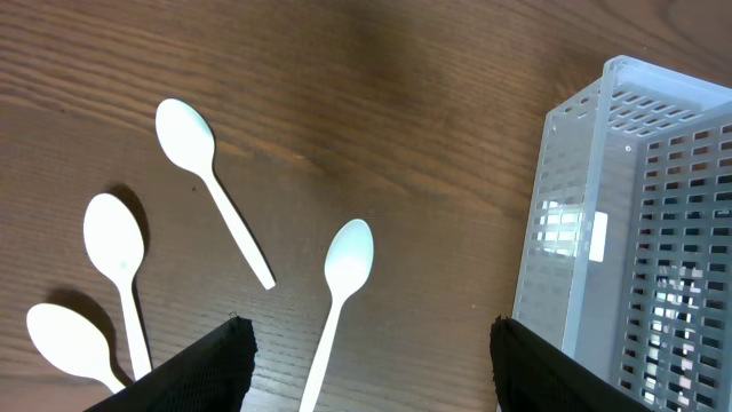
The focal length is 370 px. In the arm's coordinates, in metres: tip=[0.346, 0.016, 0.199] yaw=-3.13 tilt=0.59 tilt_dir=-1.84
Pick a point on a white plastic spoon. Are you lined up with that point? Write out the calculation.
White plastic spoon: at (349, 258)
Going straight down, the gripper lands at: (320, 274)
Offset right in the picture ~ 0.023 m
Offset up in the picture ~ 0.013 m
Picture right, in the arm's axes = (cos(yaw), sin(yaw)) = (cos(-3.13), sin(-3.13)) = (-1.000, -0.012)
Picture up, in the arm's axes = (-sin(yaw), cos(yaw)) = (0.012, -1.000)
Move = offset right * picture right + offset up * picture up = 0.023 * (-1.000, -0.012) + 0.013 * (0.012, -1.000) = (-0.023, -0.013) m
New position = tip + move = (0.346, 0.016) + (-0.023, -0.013) = (0.323, 0.003) m
Distance to move = sqrt((-0.023)**2 + (-0.013)**2) = 0.026 m
Lined up (within 0.02 m)? 0.026 >= 0.02, so no
